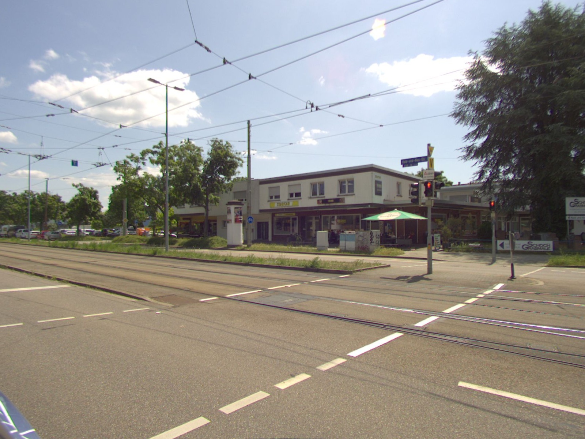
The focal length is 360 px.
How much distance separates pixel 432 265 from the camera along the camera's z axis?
56.6ft

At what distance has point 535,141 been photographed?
2802 centimetres

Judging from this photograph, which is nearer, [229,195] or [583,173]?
[583,173]

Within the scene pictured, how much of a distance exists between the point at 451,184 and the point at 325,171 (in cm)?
3024

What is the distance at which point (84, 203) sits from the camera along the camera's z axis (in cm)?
5632

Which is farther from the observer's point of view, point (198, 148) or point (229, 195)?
point (229, 195)

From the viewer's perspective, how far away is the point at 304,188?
36.2 metres

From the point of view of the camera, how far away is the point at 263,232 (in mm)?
43205

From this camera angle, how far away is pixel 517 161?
3120cm

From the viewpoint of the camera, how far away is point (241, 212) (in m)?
33.3

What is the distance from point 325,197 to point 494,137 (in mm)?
14569

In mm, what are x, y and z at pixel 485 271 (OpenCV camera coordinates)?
(7152, 1892, 13674)

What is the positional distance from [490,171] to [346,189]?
14.5 metres

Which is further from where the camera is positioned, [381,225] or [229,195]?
[229,195]

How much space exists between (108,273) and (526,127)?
94.3ft

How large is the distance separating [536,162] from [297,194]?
2036 centimetres

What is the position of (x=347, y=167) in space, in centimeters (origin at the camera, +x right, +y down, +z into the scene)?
(493, -458, 3309)

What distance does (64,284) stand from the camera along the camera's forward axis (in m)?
10.6

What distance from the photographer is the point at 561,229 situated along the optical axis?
28.6 m

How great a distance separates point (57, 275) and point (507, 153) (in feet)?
104

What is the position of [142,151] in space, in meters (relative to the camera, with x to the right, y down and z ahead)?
(-16.91, -7.44, 40.81)

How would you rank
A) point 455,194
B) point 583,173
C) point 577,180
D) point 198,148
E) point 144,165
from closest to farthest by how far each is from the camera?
point 577,180, point 583,173, point 198,148, point 144,165, point 455,194

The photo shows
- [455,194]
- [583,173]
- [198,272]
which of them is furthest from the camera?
[455,194]
